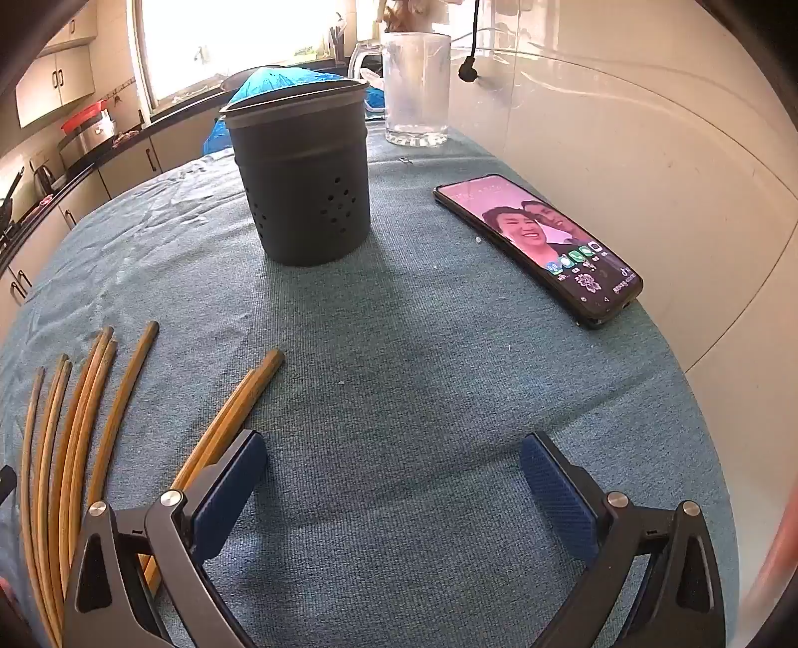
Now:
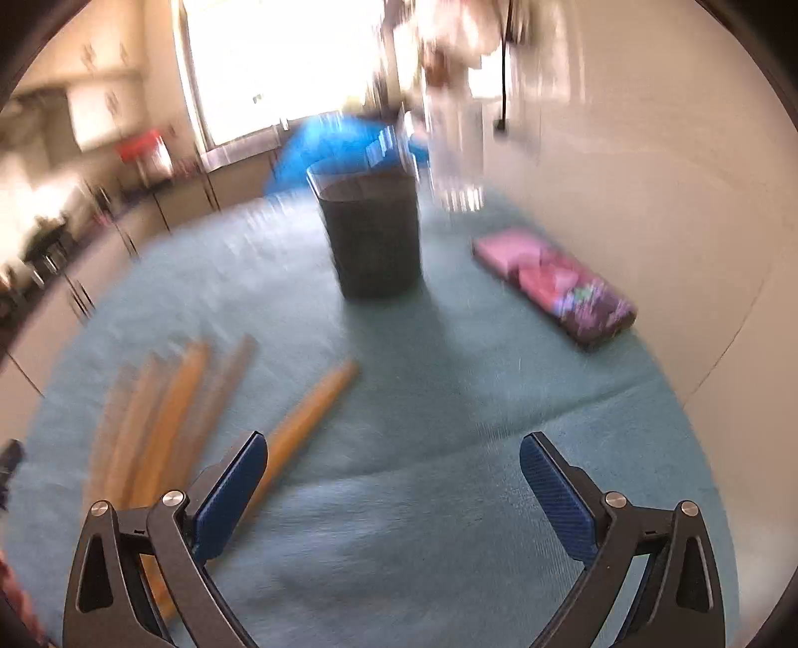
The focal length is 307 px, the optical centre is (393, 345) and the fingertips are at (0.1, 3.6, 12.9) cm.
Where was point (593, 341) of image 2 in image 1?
[599, 316]
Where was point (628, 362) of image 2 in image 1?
[638, 346]
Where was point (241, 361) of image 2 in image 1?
[142, 356]
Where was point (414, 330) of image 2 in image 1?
[360, 304]
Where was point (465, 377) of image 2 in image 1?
[433, 371]
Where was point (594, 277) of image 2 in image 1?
[588, 239]
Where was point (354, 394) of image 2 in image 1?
[277, 400]
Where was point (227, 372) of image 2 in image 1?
[129, 376]
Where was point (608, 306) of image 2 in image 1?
[612, 275]
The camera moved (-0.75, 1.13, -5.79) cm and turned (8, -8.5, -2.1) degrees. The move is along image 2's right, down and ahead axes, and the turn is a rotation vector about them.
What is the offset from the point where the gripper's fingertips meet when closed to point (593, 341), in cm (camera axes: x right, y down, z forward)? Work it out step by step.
In image 1: (599, 316)
Lens distortion: significant, but it mostly cancels in the depth
Corrected for the turn = (599, 316) rotated by (-8, 8.5, 2.1) degrees = (673, 368)
Disparity in x = 673 - 593 = 80 px
Pixels from centre = 673 - 393 = 280 px
Depth = (focal length * move right - pixels from centre * move ahead) / disparity = (307 * (-0.75) - 280 * (-5.79)) / 80 = (-230.25 - (-1621.2)) / 80 = 1390.95 / 80 = 17.4 cm
Right of the camera: about 13.4 cm
Down from the camera: about -0.2 cm
From the fingertips = (right, down, depth) - fingertips = (13.4, -0.2, 17.4) - (0.1, 3.6, 12.9) = (13.3, -3.8, 4.5) cm
If I closed now, would that point be between the fingertips? no
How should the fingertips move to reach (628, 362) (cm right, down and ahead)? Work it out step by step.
In image 1: (638, 346)
Lens distortion: significant, but it mostly cancels in the depth
Corrected for the turn = (638, 346) rotated by (-8, 8.5, 2.1) degrees = (726, 404)
Disparity in x = 726 - 628 = 98 px
Pixels from centre = 726 - 393 = 333 px
Depth = (focal length * move right - pixels from centre * move ahead) / disparity = (307 * (-0.75) - 333 * (-5.79)) / 98 = (-230.25 - (-1928.07)) / 98 = 1697.82 / 98 = 17.3 cm
Right of the camera: about 16.9 cm
Down from the camera: about 1.3 cm
From the fingertips = (right, down, depth) - fingertips = (16.9, 1.3, 17.3) - (0.1, 3.6, 12.9) = (16.8, -2.3, 4.4) cm
If I closed now, would that point be between the fingertips? no
